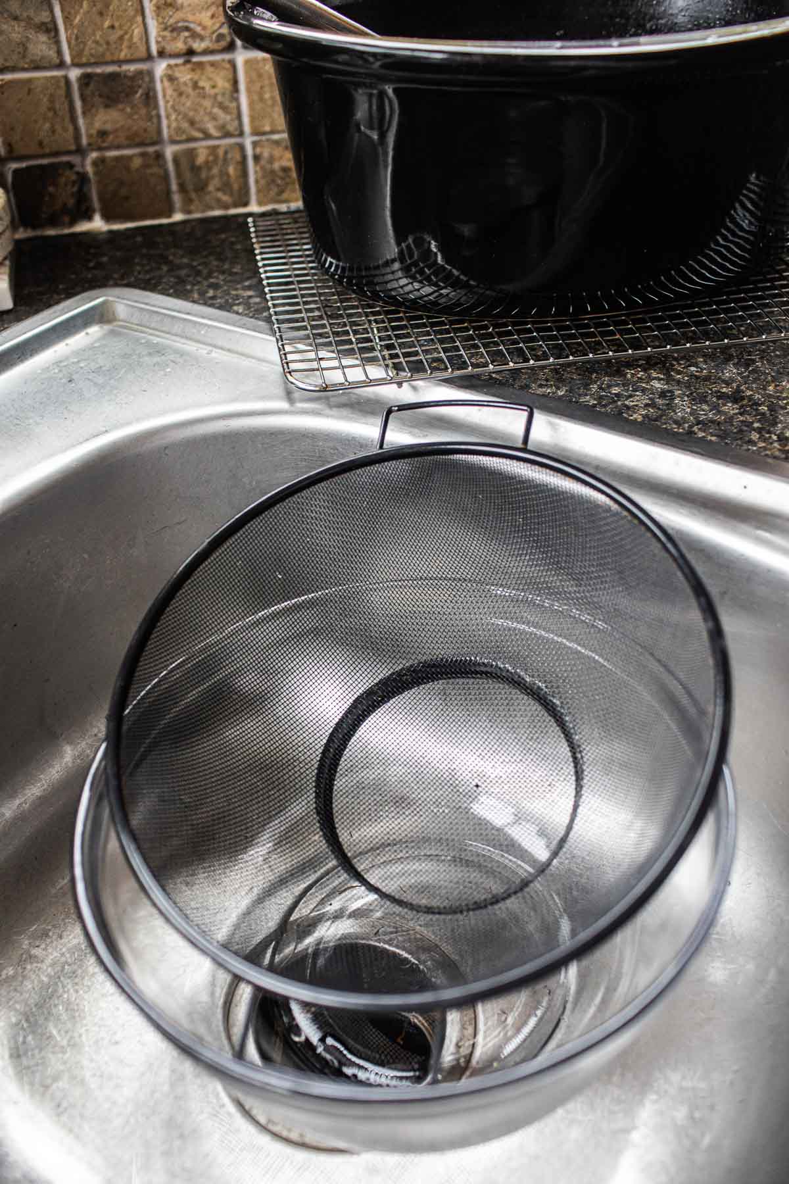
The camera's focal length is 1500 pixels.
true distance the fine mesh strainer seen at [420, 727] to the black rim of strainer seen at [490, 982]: 7.5 inches.
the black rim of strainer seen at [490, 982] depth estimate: 17.1 inches.
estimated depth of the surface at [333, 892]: 23.7 inches.
